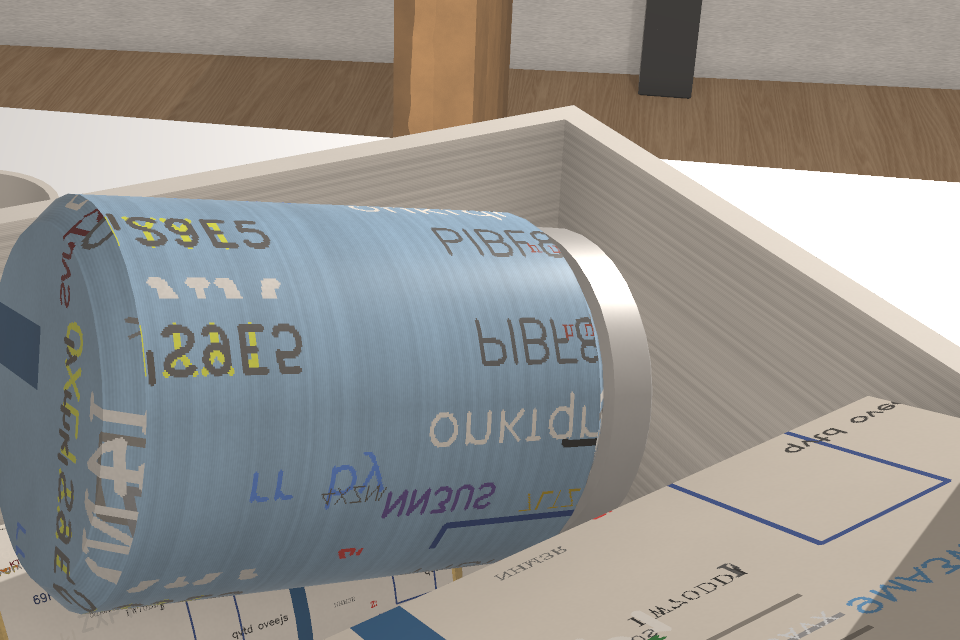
1. Find the distance between the jar at 304,394 and the camera. Report lengths in centimetres. Number only.
28.4
2. What is the Euclidean distance between point 650,197 and the jar at 304,394 in centimetres? Number only.
18.4
3. Which of point 241,6 and point 365,634 is the camera farther from?
point 241,6
4. camera to point 31,327 distance pls
Report lengths in centimetres. Number only.
30.2
5. Camera distance of point 650,197 in centimetres? Number only.
43.8
6. Is distance camera to point 644,337 smaller than 50cm? (yes/no)
yes
7. Point 241,6 is how far from point 63,274 in centimetres? Number only.
269.6
8. So how far away from us is point 63,274 in this picture in centimetres? Number only.
28.5
